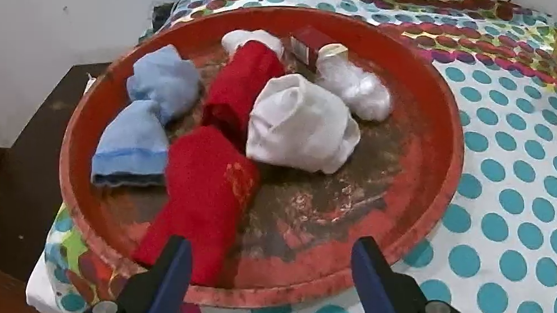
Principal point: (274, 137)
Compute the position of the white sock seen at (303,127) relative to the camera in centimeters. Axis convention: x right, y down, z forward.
(2.1, -1.3, 22.0)
